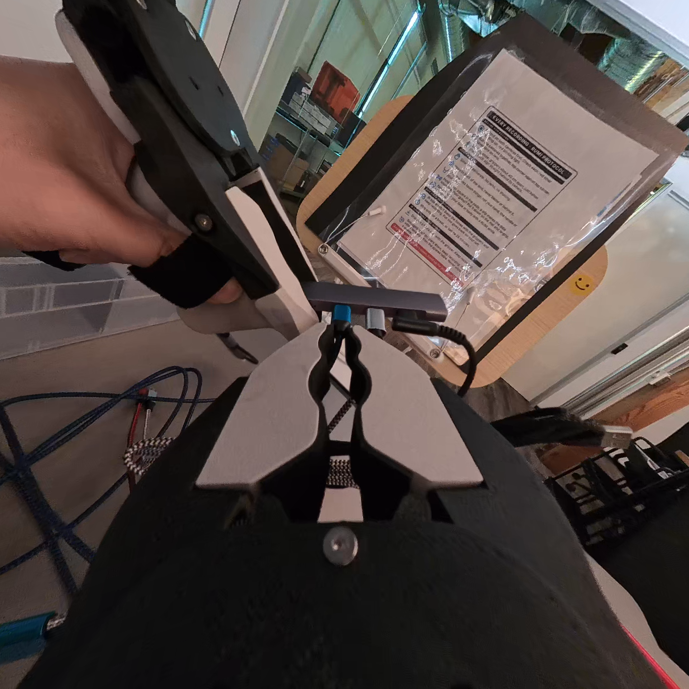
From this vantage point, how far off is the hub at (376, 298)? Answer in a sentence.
The range from the camera to the hub at (376, 298) is 162mm.

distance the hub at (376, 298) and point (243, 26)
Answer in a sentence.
Point (243, 26) lies at a distance from the hub at (376, 298) of about 3590mm.

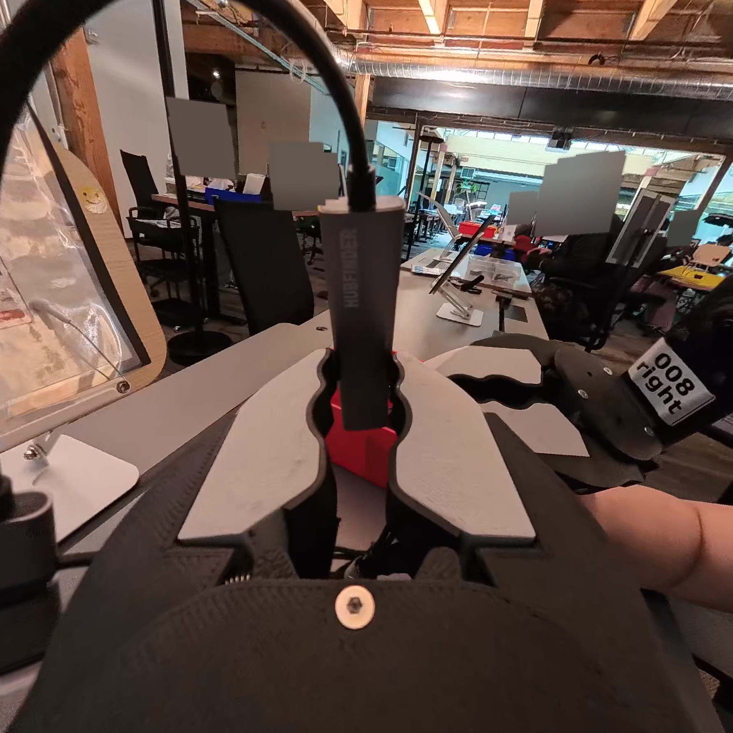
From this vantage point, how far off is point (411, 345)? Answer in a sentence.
The range from the camera to point (411, 345) is 971mm.

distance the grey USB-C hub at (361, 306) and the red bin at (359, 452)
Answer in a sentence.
The red bin at (359, 452) lies at a distance from the grey USB-C hub at (361, 306) of about 339mm.

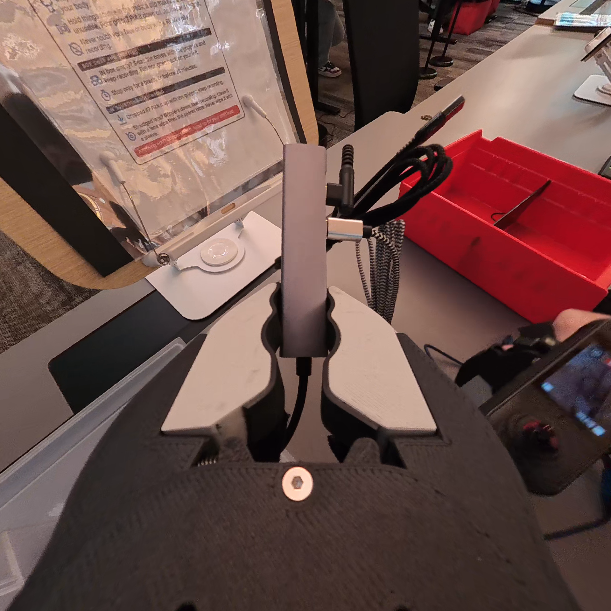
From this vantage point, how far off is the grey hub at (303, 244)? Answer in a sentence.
The range from the camera to the grey hub at (303, 244) is 124mm.

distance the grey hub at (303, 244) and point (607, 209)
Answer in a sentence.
Point (607, 209) lies at a distance from the grey hub at (303, 244) of about 527mm.

